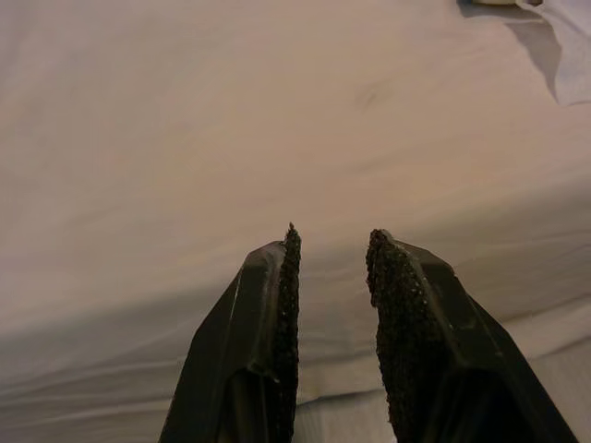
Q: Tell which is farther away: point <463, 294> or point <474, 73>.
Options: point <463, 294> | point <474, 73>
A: point <474, 73>
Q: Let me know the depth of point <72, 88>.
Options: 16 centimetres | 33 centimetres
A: 33 centimetres
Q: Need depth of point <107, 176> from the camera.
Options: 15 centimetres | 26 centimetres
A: 26 centimetres
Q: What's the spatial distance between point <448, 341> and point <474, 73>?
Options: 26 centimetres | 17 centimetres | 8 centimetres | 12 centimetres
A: 26 centimetres
